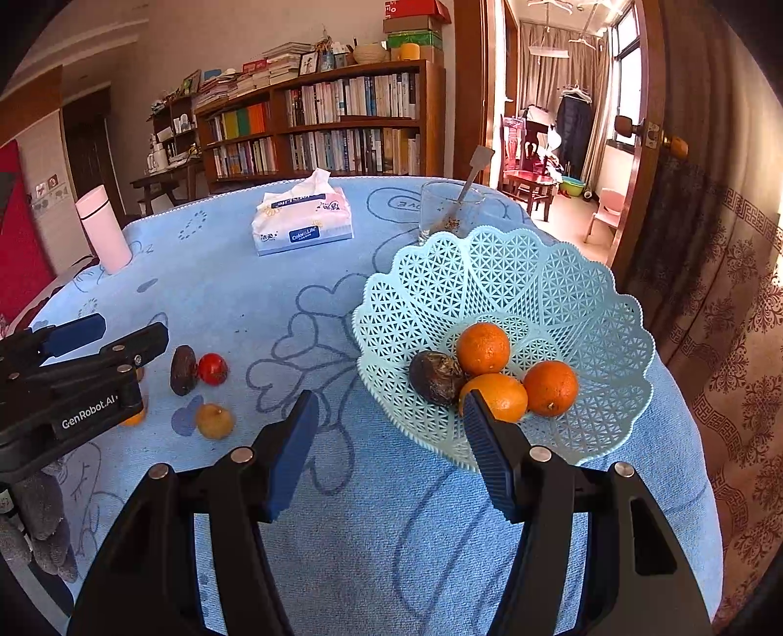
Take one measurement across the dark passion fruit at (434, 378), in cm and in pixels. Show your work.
Physical size ≈ 3.3 cm
Opposite edges: (425, 401), (445, 354)
Size in pixels = √((445 - 425)² + (401 - 354)²) = 51 px
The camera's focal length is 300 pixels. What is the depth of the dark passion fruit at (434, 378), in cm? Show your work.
Distance from the camera = focal length × physical size / size in pixels = 300 × 3.3 / 51 = 19.4 cm
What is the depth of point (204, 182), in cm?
173.9
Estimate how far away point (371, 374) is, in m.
0.177
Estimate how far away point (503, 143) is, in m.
2.150
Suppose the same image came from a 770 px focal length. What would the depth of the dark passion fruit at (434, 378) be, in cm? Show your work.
Distance from the camera = focal length × physical size / size in pixels = 770 × 3.3 / 51 = 49.8 cm
